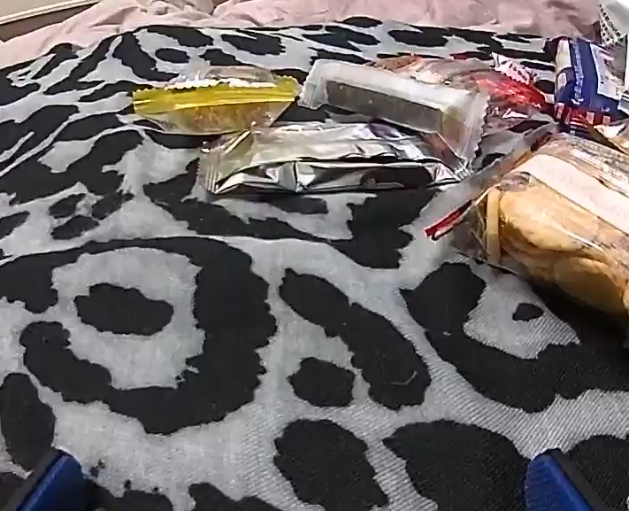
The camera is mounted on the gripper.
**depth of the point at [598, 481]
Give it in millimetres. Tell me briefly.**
Approximately 111 millimetres.

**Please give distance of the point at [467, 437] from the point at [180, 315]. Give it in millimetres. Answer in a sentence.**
It comes to 84 millimetres.

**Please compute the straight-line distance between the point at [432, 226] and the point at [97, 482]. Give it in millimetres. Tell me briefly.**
About 125 millimetres.

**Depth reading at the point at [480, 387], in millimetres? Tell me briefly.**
Roughly 133 millimetres.

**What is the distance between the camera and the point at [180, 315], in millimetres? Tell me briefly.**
Close to 150 millimetres.

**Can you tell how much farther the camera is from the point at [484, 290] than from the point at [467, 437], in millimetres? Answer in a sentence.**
That's about 37 millimetres.

